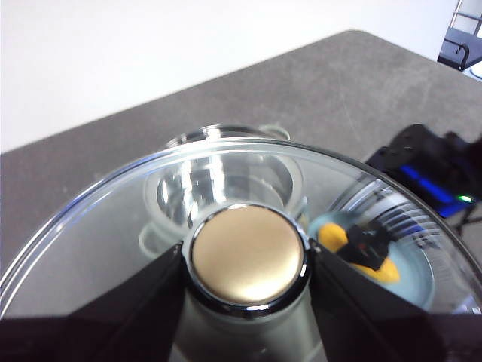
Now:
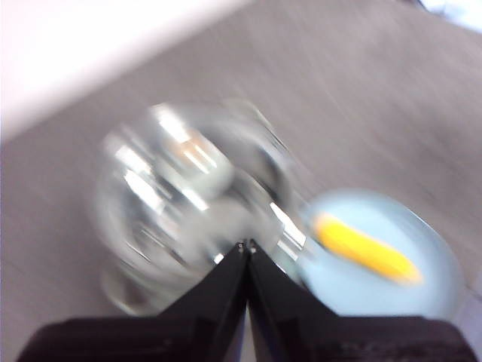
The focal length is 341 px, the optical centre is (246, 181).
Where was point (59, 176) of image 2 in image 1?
[116, 169]
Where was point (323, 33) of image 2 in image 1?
[358, 81]
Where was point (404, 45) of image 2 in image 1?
[432, 98]
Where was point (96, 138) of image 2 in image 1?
[151, 143]
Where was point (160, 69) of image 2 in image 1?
[212, 95]
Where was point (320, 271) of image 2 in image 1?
hidden
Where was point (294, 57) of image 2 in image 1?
[329, 98]
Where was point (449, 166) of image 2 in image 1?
hidden
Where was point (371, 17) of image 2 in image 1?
[405, 72]
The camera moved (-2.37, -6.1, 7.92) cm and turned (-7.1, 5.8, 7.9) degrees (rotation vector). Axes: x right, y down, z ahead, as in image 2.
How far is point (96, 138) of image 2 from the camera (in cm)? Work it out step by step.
Match in image 1: (151, 143)
Lens distortion: small
Without the rotation = (151, 143) rotated by (7.1, -5.8, -7.9) degrees = (103, 114)
Disparity in y = 114 - 138 = -24 px
Pixels from centre = 114 - 181 = -67 px
Depth = (focal length * move down - pixels from centre * move ahead) / disparity = (341 * (-6.1) - (-67) * 7.92) / (-24) = (-2080.1 - (-530.64)) / (-24) = -1549.46 / (-24) = 64.6 cm
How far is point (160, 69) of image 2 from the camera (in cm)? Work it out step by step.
Match in image 1: (212, 95)
Lens distortion: small
Without the rotation = (212, 95) rotated by (7.1, -5.8, -7.9) degrees = (159, 55)
Disparity in y = 55 - 69 = -14 px
Pixels from centre = 55 - 181 = -126 px
Depth = (focal length * move down - pixels from centre * move ahead) / disparity = (341 * (-6.1) - (-126) * 7.92) / (-14) = (-2080.1 - (-997.92)) / (-14) = -1082.18 / (-14) = 77.3 cm
